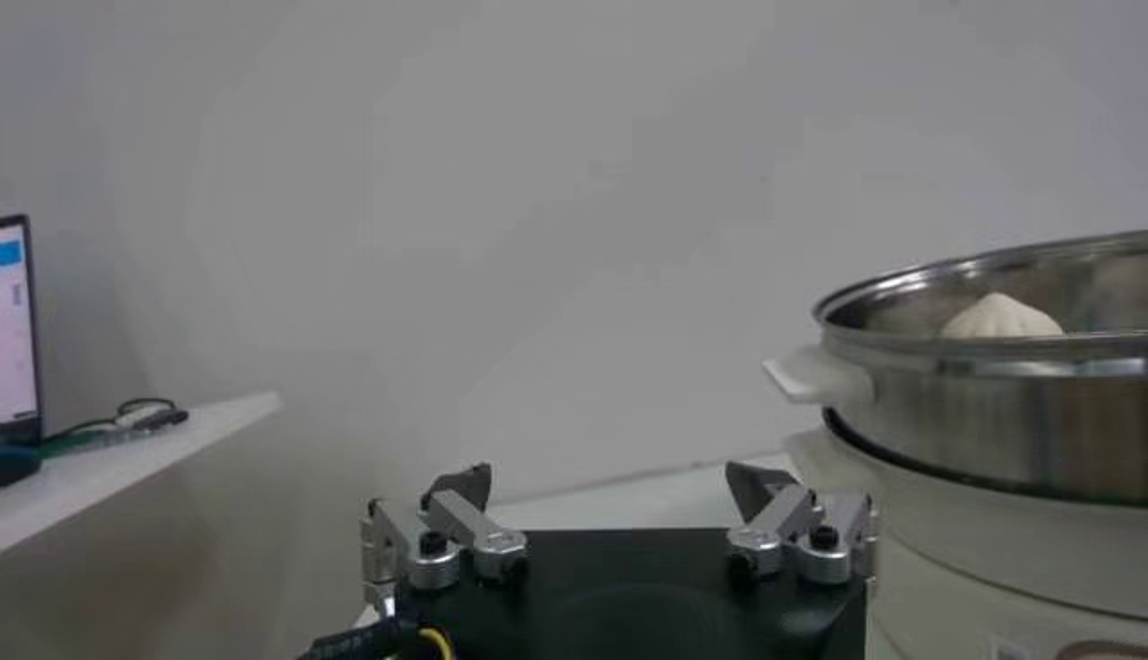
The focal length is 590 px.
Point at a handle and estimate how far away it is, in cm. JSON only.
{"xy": [815, 377], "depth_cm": 33.2}
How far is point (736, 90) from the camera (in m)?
0.643
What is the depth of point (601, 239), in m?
0.677
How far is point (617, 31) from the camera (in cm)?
63.9
